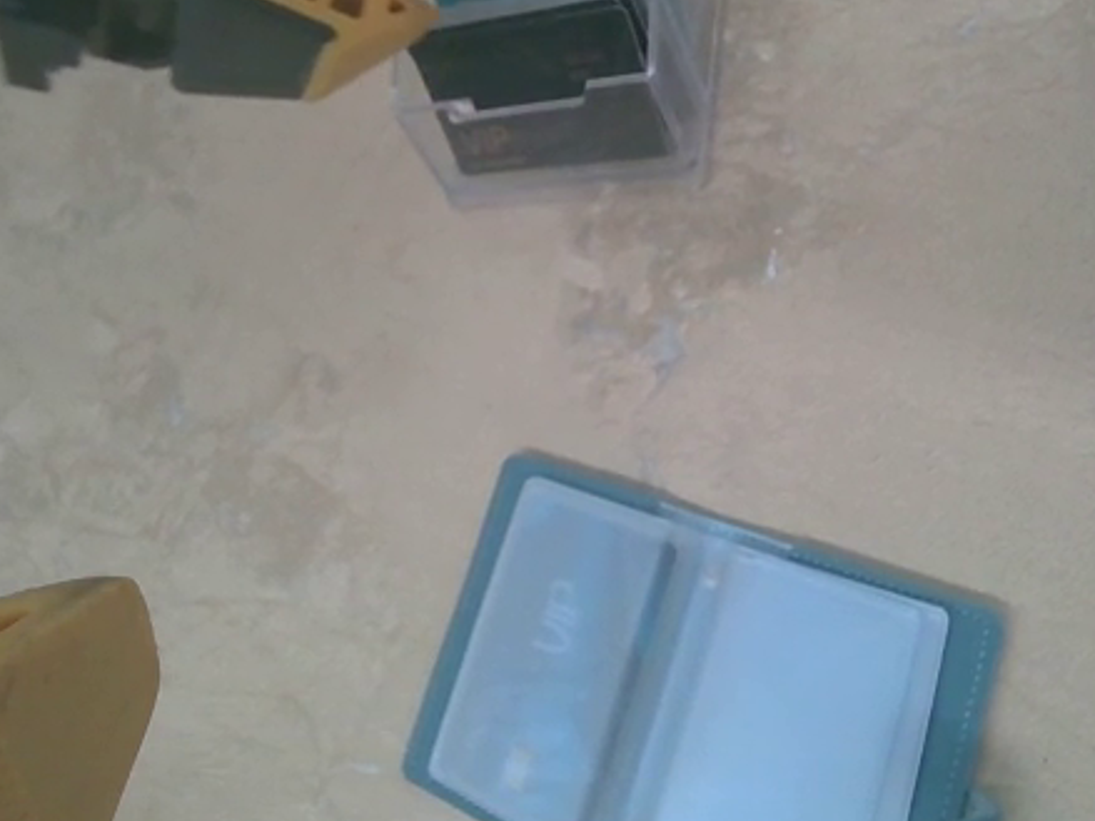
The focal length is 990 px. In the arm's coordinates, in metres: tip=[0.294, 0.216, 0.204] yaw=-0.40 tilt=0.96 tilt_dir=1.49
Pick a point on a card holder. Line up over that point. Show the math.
Card holder: pixel (714, 680)
Going straight down, the gripper lands at: (941, 680)
Error right in the picture ~ -0.061 m
Error up in the picture ~ 0.001 m
Picture right, in the arm's axes = (cos(yaw), sin(yaw)) = (cos(-0.40), sin(-0.40)) = (0.921, -0.389)
Picture up, in the arm's axes = (-sin(yaw), cos(yaw)) = (0.389, 0.921)
Move = error right * picture right + error up * picture up = -0.061 * (0.921, -0.389) + 0.001 * (0.389, 0.921) = (-0.056, 0.025) m
New position = tip + move = (0.294, 0.216) + (-0.056, 0.025) = (0.238, 0.241) m
Distance to move = sqrt((-0.056)**2 + 0.025**2) = 0.061 m
Lined up before moving (within 0.02 m)? 0.061 >= 0.02, so no
